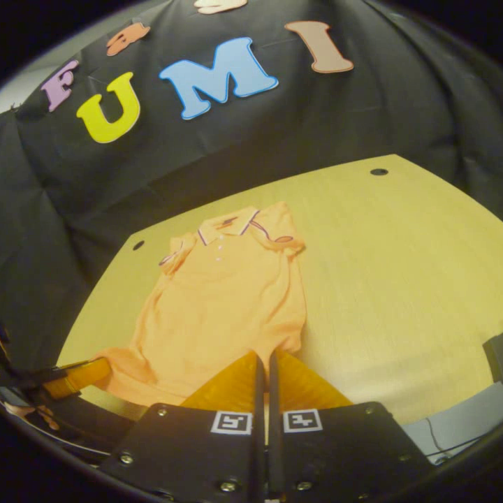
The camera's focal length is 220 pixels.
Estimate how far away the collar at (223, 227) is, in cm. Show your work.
Physical size ≈ 15.4 cm
Opposite edges: (198, 235), (253, 218)
Size in pixels = √((253 − 198)² + (235 − 218)²) = 58 px
Depth = focal length × physical size / size in pixels = 220 × 15.4 / 58 = 58.4 cm
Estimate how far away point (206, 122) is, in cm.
59.4
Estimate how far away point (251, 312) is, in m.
0.33
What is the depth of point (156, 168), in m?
0.70
